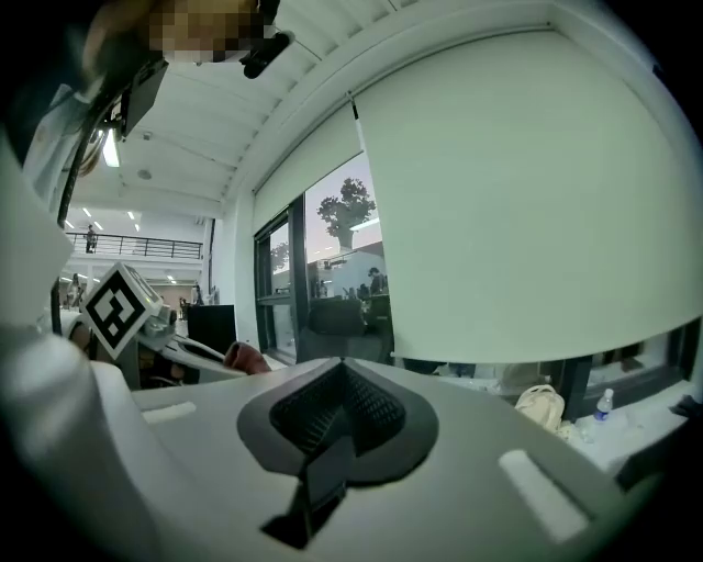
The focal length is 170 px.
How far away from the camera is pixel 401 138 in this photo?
70.1cm

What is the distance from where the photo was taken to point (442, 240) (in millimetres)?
604

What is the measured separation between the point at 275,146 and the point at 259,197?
706 mm

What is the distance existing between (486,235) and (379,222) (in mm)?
477

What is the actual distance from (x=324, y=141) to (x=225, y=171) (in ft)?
6.048

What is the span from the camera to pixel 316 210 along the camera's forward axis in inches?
51.47

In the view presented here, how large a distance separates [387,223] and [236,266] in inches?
73.45

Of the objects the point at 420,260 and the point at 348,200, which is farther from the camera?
the point at 348,200

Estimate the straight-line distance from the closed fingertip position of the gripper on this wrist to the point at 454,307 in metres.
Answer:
0.619

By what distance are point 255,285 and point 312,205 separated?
50.34 inches

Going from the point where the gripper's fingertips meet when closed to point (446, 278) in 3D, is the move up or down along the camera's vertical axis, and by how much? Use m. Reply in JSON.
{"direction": "up", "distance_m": 0.047}

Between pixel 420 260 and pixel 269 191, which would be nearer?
pixel 420 260

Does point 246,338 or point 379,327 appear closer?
point 379,327

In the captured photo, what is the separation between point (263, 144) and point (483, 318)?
225.7 centimetres

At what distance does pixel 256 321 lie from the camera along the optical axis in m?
1.885

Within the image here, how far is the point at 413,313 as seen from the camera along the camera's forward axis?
0.676 meters

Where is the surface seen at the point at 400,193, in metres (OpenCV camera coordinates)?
(0.240, -0.392, 0.719)

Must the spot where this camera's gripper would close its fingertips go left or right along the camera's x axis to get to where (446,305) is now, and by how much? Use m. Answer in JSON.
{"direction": "right", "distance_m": 0.385}

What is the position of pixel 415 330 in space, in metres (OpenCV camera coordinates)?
(0.284, 0.233, 0.664)

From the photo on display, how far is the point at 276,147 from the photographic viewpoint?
1.400 metres

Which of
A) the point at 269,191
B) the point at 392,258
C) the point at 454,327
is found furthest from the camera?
the point at 269,191

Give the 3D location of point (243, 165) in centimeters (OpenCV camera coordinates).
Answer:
(-135.3, -142.4, 166.9)

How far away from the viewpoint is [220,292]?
2356 mm

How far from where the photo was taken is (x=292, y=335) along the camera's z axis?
160.4 cm

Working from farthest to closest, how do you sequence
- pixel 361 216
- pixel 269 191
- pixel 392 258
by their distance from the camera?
pixel 269 191
pixel 361 216
pixel 392 258

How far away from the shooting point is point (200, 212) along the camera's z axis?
2248 millimetres

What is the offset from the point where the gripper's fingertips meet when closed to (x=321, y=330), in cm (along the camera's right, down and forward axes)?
(-14.0, 23.0, 72.9)
